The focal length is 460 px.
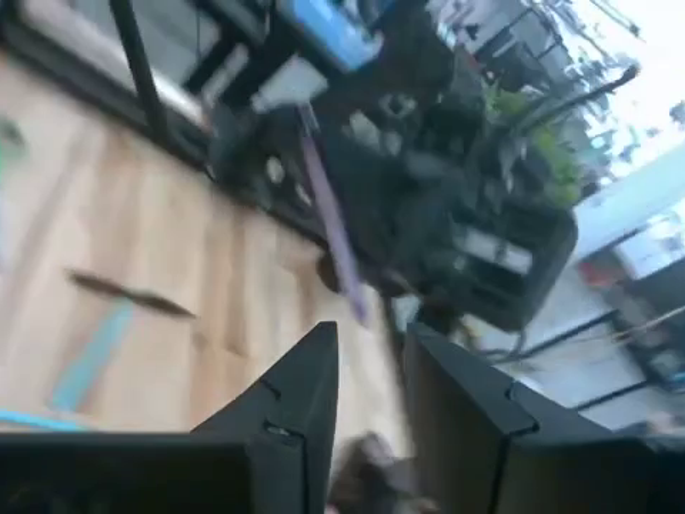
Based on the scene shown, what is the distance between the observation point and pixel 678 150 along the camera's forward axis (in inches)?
157.61

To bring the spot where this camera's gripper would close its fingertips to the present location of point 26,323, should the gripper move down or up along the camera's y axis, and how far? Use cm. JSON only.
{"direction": "down", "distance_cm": 4.0}

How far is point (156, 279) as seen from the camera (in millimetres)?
535

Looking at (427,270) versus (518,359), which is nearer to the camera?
(427,270)

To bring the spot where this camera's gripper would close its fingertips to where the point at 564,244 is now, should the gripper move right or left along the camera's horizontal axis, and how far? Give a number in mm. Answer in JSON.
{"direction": "right", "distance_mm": 96}

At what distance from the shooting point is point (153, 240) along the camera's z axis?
1.847ft

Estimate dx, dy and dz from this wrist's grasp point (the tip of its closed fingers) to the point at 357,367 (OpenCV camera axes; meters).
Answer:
(0.016, 0.158, 0.633)

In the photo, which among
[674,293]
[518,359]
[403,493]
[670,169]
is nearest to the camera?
[403,493]

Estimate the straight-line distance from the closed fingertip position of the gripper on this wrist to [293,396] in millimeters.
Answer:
43

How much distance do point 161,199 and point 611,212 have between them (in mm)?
4572

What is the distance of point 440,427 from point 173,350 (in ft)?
1.536

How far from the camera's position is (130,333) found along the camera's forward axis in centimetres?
47.1

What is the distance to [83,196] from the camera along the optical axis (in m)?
0.519

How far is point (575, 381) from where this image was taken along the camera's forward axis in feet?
10.824

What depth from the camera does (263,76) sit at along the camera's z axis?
1119mm

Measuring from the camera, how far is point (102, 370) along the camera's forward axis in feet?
1.405

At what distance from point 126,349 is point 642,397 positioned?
3462 millimetres

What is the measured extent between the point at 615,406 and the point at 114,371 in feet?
11.400

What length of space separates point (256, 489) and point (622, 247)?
4.915 m

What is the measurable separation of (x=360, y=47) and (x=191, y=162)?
676mm

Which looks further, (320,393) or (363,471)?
(363,471)

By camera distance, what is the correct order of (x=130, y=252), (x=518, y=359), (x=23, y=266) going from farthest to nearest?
(x=518, y=359)
(x=130, y=252)
(x=23, y=266)

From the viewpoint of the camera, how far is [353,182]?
248mm

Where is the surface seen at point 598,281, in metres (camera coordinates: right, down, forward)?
(2.354, 0.231, 4.319)

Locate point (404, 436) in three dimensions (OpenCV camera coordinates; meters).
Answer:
(0.098, 0.285, 0.738)

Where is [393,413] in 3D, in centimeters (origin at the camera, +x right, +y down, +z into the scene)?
(8.1, 25.2, 74.8)
